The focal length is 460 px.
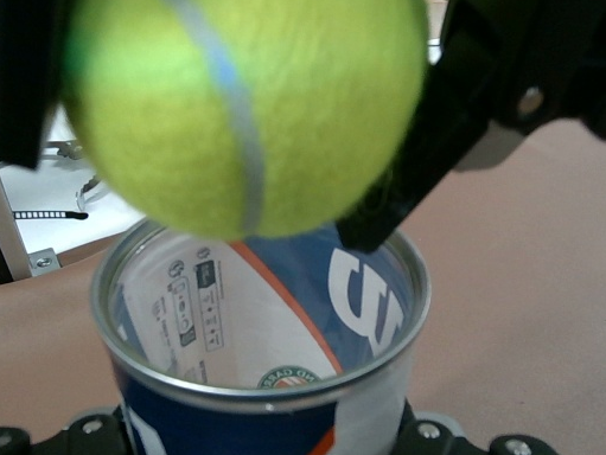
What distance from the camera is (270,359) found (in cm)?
17.0

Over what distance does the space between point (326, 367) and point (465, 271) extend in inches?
11.76

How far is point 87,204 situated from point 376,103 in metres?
0.475

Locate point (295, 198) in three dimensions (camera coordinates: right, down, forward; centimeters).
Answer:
(-0.1, -0.5, 8.5)

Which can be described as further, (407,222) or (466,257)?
(407,222)

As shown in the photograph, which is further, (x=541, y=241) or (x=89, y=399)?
(x=541, y=241)

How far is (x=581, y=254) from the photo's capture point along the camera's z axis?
1.504 feet

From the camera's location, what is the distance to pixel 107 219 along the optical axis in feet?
1.537

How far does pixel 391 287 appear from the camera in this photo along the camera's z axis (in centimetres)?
13.3

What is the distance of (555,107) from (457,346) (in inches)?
11.80

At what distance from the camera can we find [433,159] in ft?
0.330

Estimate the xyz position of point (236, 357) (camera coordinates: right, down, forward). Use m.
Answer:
(-0.024, 0.048, 0.168)

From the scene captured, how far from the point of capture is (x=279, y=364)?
0.170 m

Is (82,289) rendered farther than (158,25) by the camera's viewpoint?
Yes

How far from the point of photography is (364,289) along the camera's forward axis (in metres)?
0.145

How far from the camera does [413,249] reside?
12.7 centimetres

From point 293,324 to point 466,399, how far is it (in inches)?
8.26
